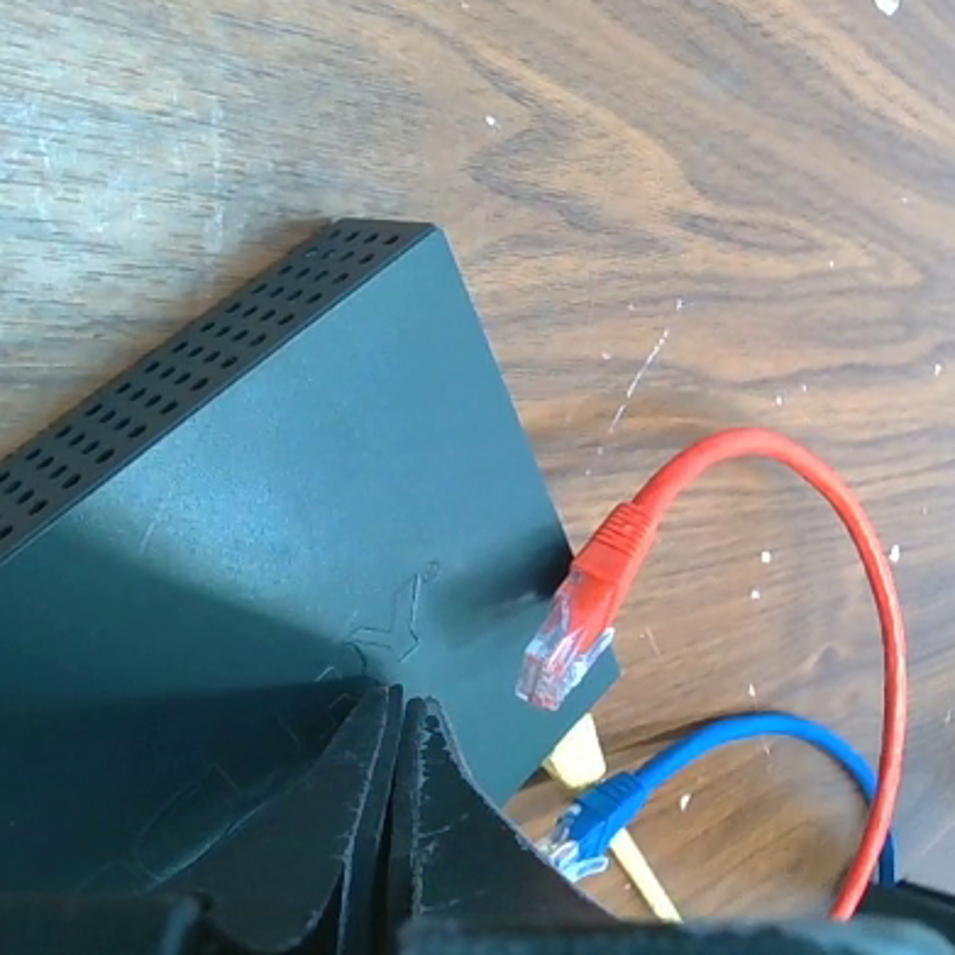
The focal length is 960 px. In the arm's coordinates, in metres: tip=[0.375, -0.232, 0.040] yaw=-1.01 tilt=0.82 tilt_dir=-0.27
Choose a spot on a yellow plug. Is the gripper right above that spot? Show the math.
Yellow plug: pixel (577, 763)
Spot straight below the gripper: (304, 647)
Offset right in the image ≈ 0.060 m
Offset up in the image ≈ -0.040 m
Image right, in the arm's axes = (cos(yaw), sin(yaw)) = (cos(-1.01), sin(-1.01)) = (0.532, -0.847)
Image up, in the arm's axes = (-sin(yaw), cos(yaw)) = (0.847, 0.532)
Move = offset right × image right + offset up × image up = 0.060 × (0.532, -0.847) + (-0.040) × (0.847, 0.532) = (-0.002, -0.072) m
New position = tip + move = (0.375, -0.232) + (-0.002, -0.072) = (0.373, -0.304) m
Distance to move = √((-0.002)² + (-0.072)²) = 0.072 m
Lined up (within 0.02 m)? 0.072 ≥ 0.02, so no
